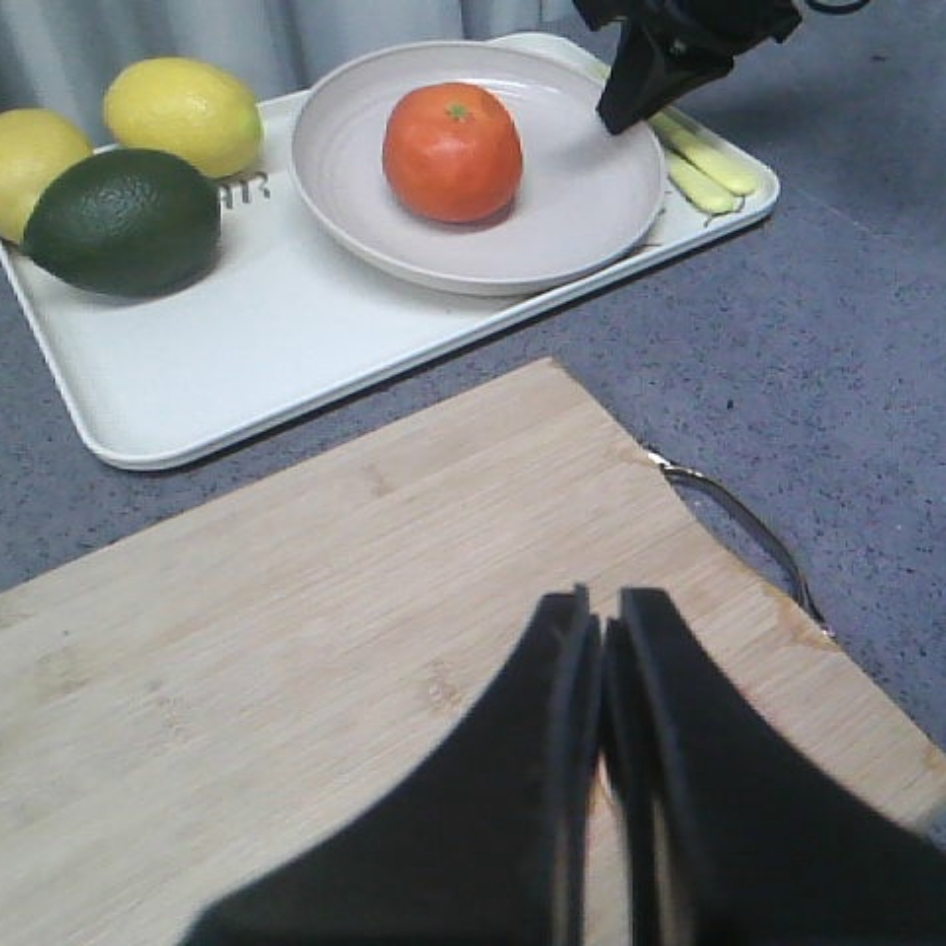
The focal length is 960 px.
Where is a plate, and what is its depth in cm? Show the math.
Pixel: (590, 192)
Endpoints: (291, 140), (661, 198)
Size in the image = √((661 - 291)² + (198 - 140)²) = 375 px
Actual size ≈ 20.6 cm
Depth = focal length · actual size / size in the image = 960 · 20.6 / 375 = 52.7 cm
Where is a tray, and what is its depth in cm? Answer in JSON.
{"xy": [170, 379], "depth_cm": 44.2}
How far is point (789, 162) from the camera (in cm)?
58.9
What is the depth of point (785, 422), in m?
0.429
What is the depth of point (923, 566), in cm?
37.3
